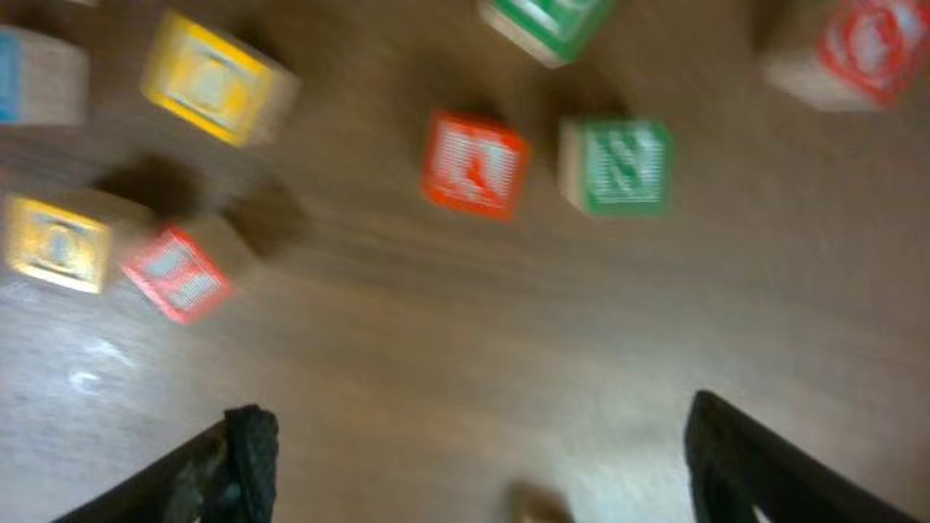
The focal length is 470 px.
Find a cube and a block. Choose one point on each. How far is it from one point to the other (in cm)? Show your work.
Cube: at (615, 151), depth ~ 16.5 cm
Block: at (214, 80), depth ~ 15.7 cm
Gap in the image plane ~ 13.9 cm
Depth gap = 16.5 - 15.7 = 0.8 cm
Straight-line distance = sqrt(gap in the image plane**2 + depth gap**2) = sqrt(13.9**2 + 0.8**2) = 13.9 cm
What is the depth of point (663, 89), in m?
0.188
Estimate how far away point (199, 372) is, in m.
0.226
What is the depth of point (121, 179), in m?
0.197
